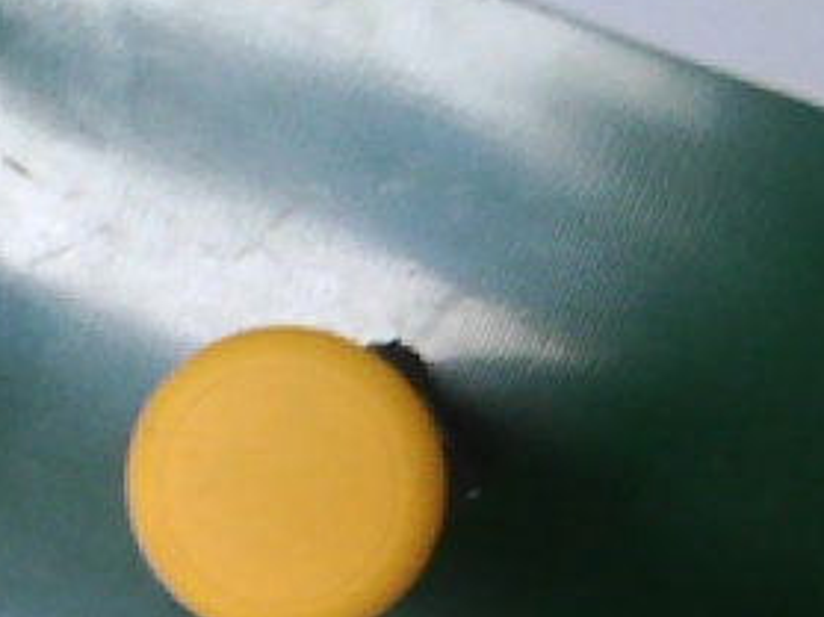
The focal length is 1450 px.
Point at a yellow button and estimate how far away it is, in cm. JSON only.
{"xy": [287, 467], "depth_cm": 14.3}
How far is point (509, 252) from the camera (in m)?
0.24
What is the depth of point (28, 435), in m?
0.25
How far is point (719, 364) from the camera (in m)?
0.23
